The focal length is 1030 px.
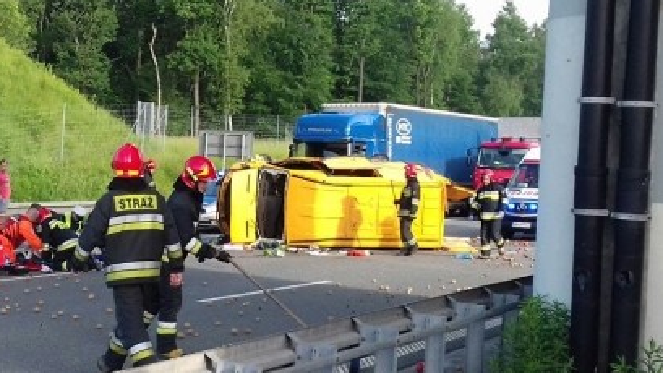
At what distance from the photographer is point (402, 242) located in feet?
65.2

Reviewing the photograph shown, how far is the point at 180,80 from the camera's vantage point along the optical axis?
65.0m

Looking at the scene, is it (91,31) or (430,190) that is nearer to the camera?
(430,190)

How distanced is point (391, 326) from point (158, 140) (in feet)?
106

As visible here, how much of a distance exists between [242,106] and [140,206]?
58349 millimetres

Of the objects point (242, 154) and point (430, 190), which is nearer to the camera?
point (430, 190)

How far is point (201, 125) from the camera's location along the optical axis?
196 feet

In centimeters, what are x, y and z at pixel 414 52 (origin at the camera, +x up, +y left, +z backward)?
(1003, -615, -7804)

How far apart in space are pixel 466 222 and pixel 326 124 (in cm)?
515

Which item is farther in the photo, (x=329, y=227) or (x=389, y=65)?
(x=389, y=65)

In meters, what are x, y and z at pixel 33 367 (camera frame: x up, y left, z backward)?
(-1.50, 2.47, -8.42)

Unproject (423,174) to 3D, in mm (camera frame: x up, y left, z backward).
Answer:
(254, -1911, -21717)

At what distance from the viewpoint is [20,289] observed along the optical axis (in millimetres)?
13022

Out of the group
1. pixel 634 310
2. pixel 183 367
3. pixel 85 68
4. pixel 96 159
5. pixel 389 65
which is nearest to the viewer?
pixel 183 367

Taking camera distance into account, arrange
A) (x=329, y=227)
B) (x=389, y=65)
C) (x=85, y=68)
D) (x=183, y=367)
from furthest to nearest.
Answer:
1. (x=389, y=65)
2. (x=85, y=68)
3. (x=329, y=227)
4. (x=183, y=367)

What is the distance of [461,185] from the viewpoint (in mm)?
36215

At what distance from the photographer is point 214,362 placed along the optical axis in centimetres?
562

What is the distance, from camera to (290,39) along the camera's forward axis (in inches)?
2649

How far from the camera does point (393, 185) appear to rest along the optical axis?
20.0 m

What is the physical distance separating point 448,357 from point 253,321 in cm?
268

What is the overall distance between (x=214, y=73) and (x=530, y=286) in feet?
178

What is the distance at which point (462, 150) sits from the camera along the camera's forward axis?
3937cm

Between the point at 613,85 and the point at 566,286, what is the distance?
1.53 metres
